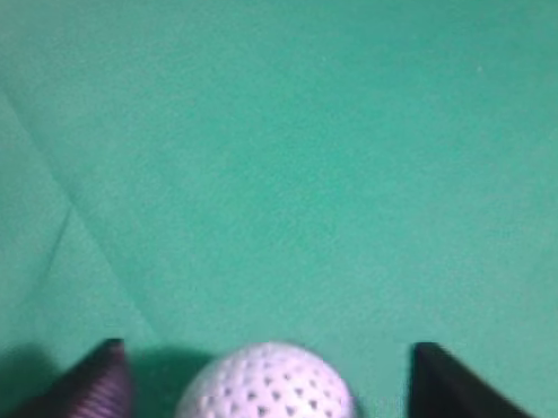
Determine whether point (128, 399) is located at a distance greater than 20 cm from the camera.
no

Can you tell me which is farther away, point (134, 345) or point (461, 393)?
point (134, 345)

Does the camera see point (403, 356) from a shorter distance than point (423, 367)?
no

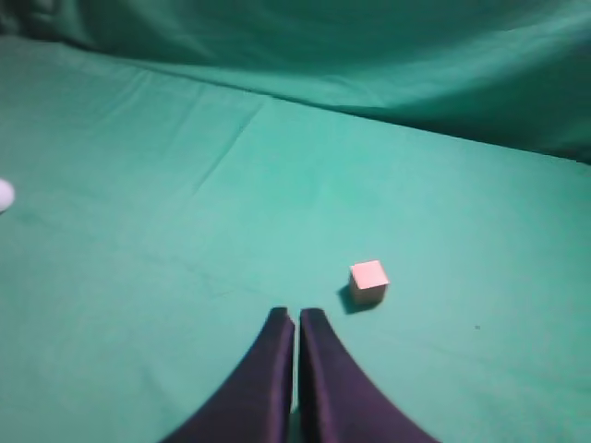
Determine whether the ball located at (5, 194) is located at a distance greater than 30 cm from the camera.
yes

Can you tell me which is farther away, point (335, 152) or point (562, 313)?
point (335, 152)

Does the camera see point (536, 129) from a shorter distance than point (157, 294)?
no

